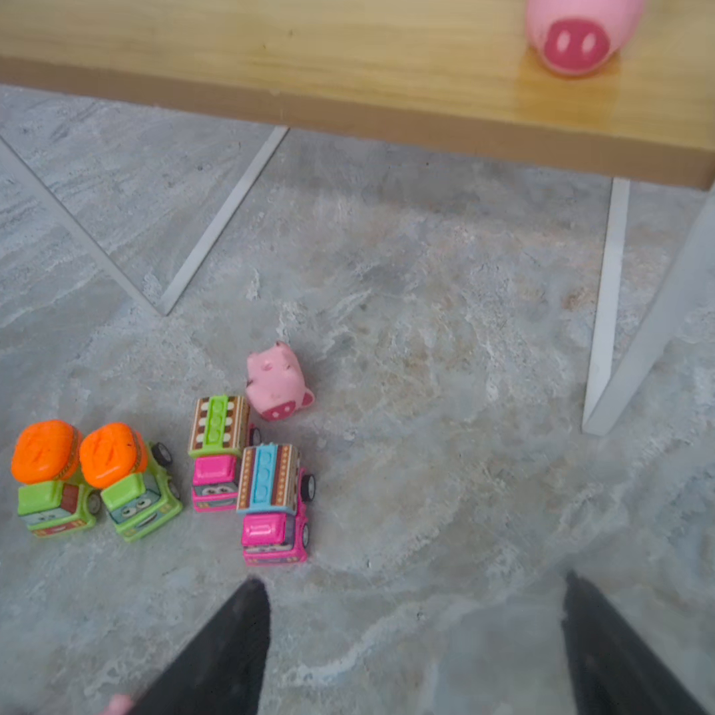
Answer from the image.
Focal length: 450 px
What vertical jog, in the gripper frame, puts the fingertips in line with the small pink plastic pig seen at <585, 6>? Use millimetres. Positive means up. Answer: 108
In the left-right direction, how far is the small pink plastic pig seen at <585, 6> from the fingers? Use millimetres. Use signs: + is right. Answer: 44
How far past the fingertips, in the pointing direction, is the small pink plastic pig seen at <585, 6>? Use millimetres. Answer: 72
